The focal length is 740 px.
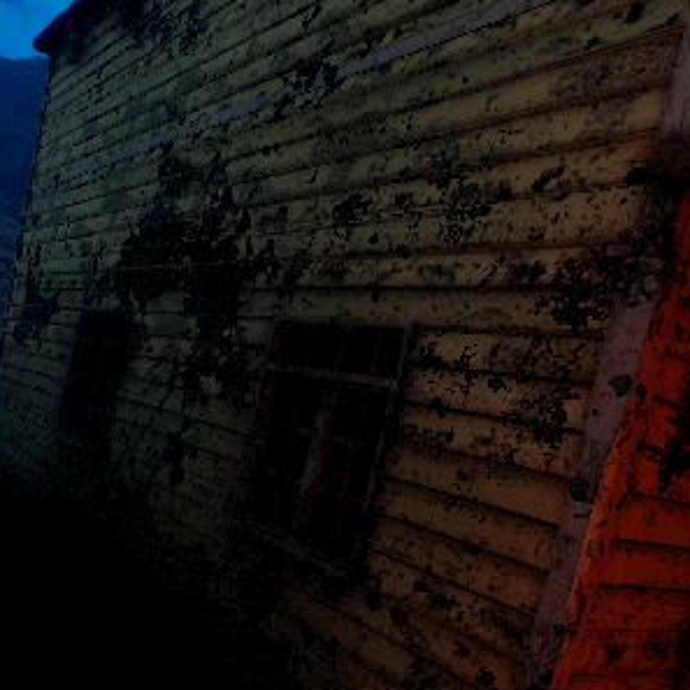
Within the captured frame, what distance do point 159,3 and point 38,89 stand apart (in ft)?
156

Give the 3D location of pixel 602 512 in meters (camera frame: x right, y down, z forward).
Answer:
(1.09, 0.74, 3.21)

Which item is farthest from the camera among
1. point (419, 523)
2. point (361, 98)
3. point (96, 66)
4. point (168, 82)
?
point (96, 66)

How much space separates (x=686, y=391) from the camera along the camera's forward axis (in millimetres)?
3568

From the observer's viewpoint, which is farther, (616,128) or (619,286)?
(616,128)

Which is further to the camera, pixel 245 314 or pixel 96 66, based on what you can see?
pixel 96 66

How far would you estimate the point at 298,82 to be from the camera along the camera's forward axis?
5886 mm

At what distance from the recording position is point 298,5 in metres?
6.14

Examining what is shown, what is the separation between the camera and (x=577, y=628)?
3181 millimetres

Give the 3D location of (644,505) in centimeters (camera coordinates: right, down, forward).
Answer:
(136, 76, 347)

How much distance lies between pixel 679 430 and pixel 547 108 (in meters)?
1.69

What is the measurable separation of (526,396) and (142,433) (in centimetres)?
414

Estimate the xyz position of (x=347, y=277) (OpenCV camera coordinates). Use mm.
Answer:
(-5, -383, 4907)

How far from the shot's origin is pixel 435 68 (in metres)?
4.76

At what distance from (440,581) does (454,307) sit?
4.77ft

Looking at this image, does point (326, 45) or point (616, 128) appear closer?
point (616, 128)

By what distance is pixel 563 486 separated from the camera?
337 cm

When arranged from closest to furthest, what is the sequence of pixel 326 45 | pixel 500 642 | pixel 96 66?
pixel 500 642, pixel 326 45, pixel 96 66

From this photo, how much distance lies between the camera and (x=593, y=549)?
3.19 metres

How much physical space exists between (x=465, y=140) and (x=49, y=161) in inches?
314

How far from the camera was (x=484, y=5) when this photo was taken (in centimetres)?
455

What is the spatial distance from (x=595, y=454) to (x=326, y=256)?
2.46 m

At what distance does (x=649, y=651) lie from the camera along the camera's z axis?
3643 mm
